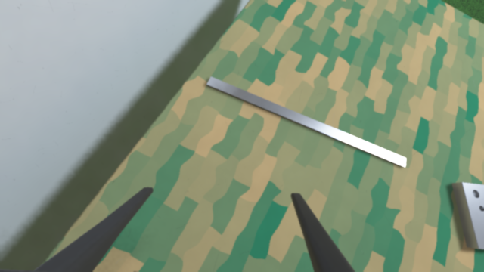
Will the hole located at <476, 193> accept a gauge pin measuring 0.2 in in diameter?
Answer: Yes.
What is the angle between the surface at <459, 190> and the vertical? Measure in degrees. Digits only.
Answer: 1
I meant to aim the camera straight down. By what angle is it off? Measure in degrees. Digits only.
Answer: 21
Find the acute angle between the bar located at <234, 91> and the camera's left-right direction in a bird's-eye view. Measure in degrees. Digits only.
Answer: 20
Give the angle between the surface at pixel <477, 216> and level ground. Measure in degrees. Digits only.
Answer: 0
